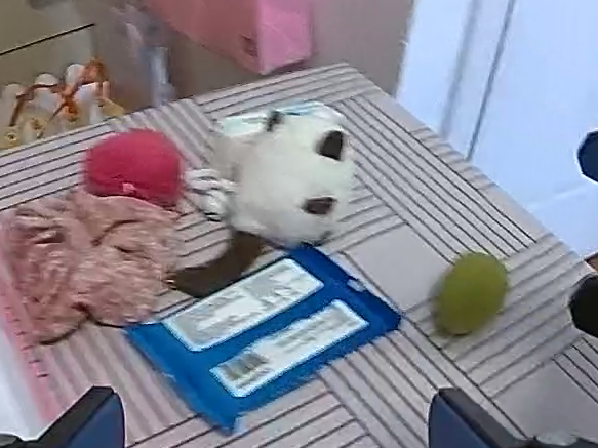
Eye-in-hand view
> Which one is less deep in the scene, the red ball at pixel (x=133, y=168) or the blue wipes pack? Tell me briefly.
Looks like the blue wipes pack.
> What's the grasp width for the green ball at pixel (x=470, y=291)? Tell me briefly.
It's about 3.9 cm across.
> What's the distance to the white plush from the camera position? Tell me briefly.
About 44.4 cm from the camera.
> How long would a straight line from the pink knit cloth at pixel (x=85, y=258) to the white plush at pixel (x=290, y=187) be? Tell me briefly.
12.4 cm or so.
